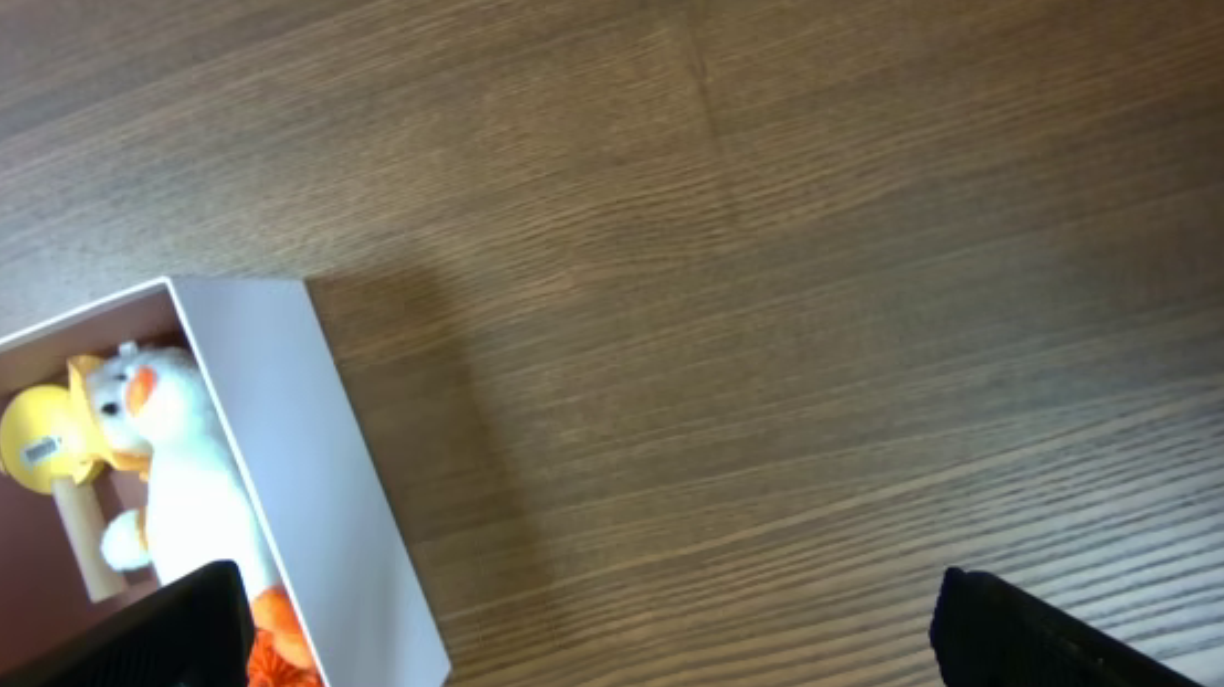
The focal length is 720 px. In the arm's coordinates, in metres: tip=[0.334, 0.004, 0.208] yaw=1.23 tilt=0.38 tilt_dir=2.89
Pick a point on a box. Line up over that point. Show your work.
Box: pixel (5, 604)
Going straight down, the gripper lands at: (631, 392)
Error right in the image ≈ -0.294 m
Error up in the image ≈ -0.103 m
Image right, in the arm's axes = (cos(yaw), sin(yaw)) = (cos(1.23), sin(1.23)) = (0.334, 0.942)
Image up, in the arm's axes = (-sin(yaw), cos(yaw)) = (-0.942, 0.334)
Move = error right · image right + error up · image up = -0.294 · (0.334, 0.942) + (-0.103) · (-0.942, 0.334) = (-0.001, -0.311) m
Goal = tip + move = (0.334, 0.004) + (-0.001, -0.311) = (0.333, -0.307) m
Length of the move = √((-0.001)² + (-0.311)²) = 0.311 m
Lined up before moving (within 0.02 m)? 0.311 ≥ 0.02, so no
